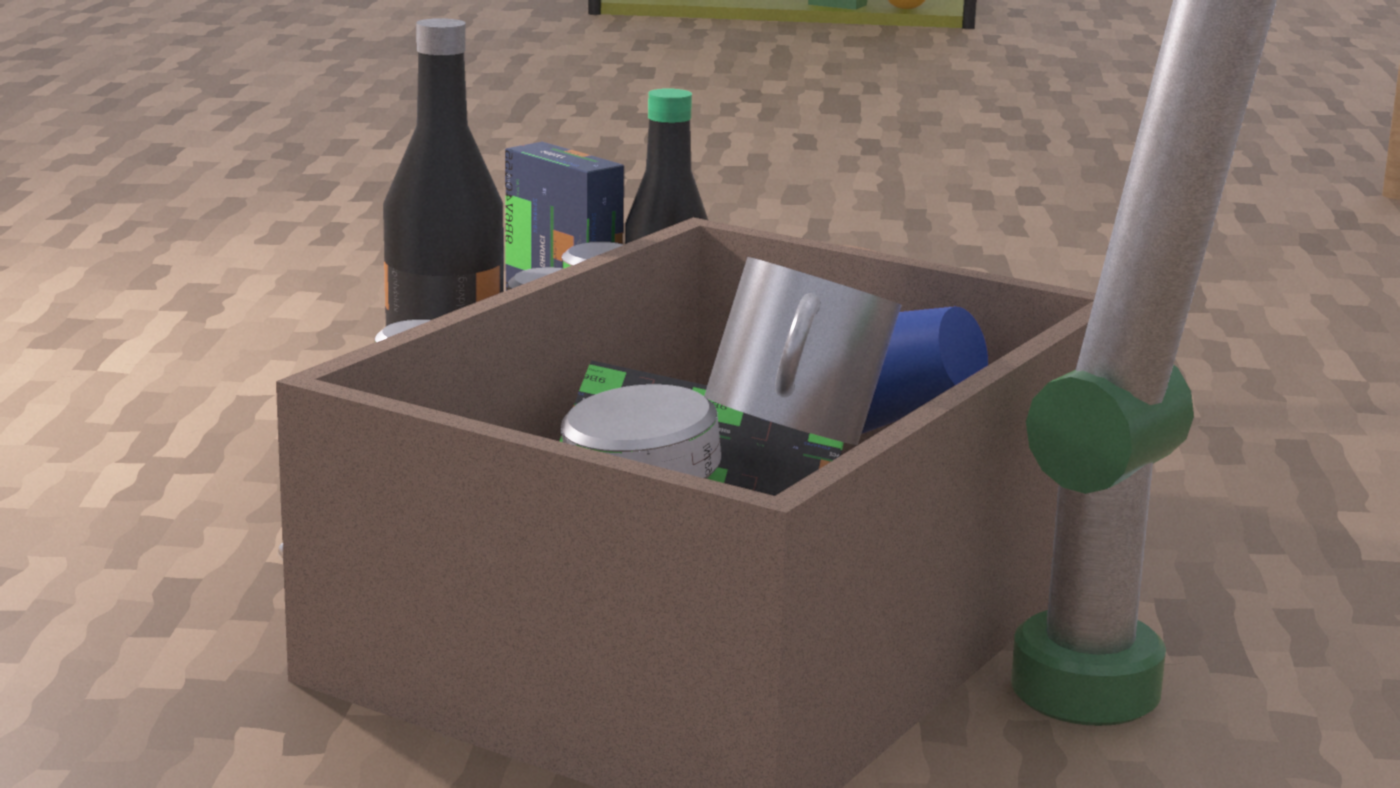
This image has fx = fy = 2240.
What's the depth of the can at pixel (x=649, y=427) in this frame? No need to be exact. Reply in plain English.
The depth is 119 centimeters.

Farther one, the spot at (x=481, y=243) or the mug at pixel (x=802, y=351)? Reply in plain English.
the spot at (x=481, y=243)

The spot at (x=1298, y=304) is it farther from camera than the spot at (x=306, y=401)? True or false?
True.

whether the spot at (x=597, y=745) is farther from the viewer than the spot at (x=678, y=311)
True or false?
False.

